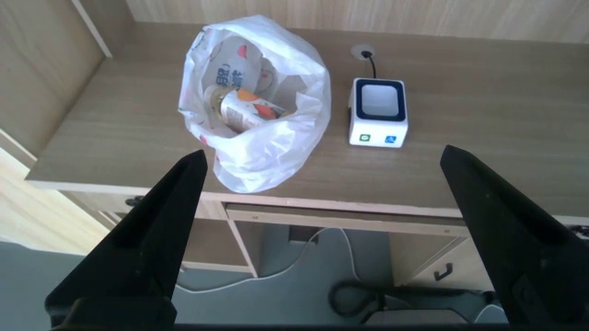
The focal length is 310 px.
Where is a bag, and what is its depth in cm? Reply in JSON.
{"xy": [248, 55], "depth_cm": 60.8}
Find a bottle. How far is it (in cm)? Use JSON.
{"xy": [244, 110], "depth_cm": 52.2}
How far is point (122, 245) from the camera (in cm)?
8.5
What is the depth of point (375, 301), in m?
1.073
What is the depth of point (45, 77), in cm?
57.0
